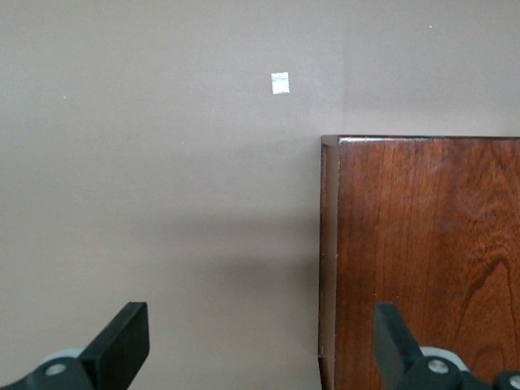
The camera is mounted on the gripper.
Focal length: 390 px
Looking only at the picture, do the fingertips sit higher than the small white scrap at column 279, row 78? Nope
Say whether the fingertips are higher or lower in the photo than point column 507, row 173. Lower
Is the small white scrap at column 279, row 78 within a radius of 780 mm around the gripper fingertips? Yep
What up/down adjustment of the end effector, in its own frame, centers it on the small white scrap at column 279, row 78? Up: 161 mm
